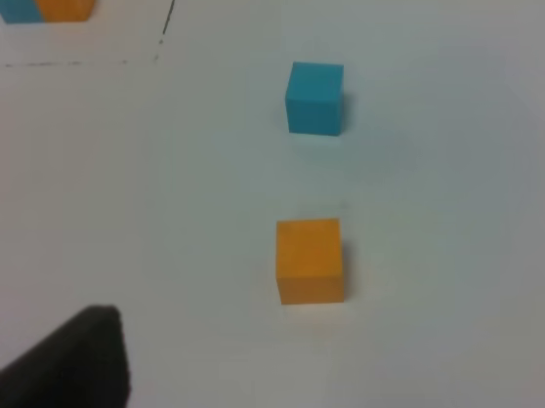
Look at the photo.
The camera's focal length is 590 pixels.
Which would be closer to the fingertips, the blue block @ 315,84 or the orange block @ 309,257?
The orange block.
